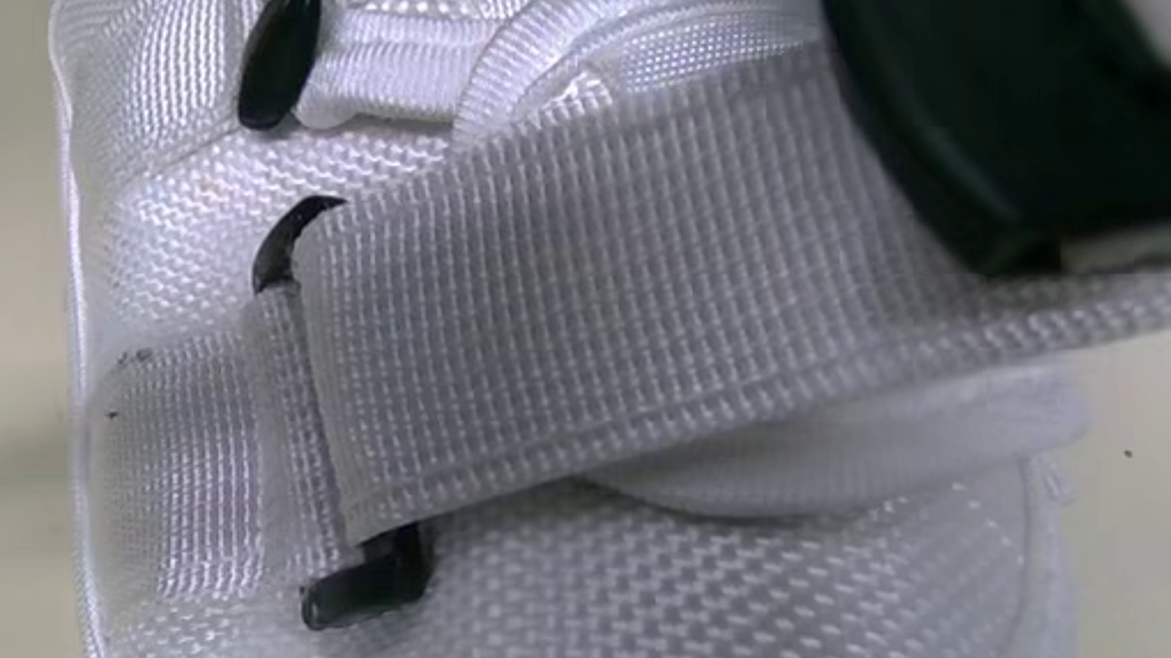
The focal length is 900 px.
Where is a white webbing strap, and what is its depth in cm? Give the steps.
Pixel: (672, 268)
Endpoints: (692, 83), (780, 414)
Apparent size = √((780 - 692)² + (414 - 83)²) = 342 px
Actual size ≈ 2.5 cm
Depth = focal length × actual size / apparent size = 900 × 2.5 / 342 = 6.6 cm
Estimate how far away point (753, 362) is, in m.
0.063
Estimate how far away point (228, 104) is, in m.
0.086
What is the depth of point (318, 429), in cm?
7.5
